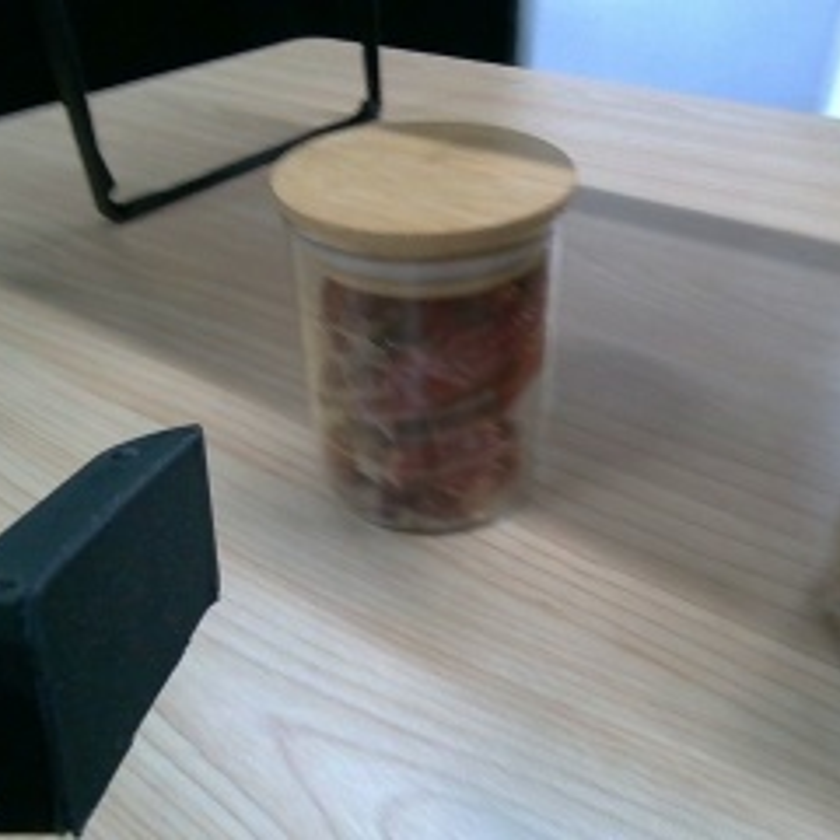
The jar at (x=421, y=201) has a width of 0.057 m.
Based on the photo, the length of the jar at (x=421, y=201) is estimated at 0.101 m.
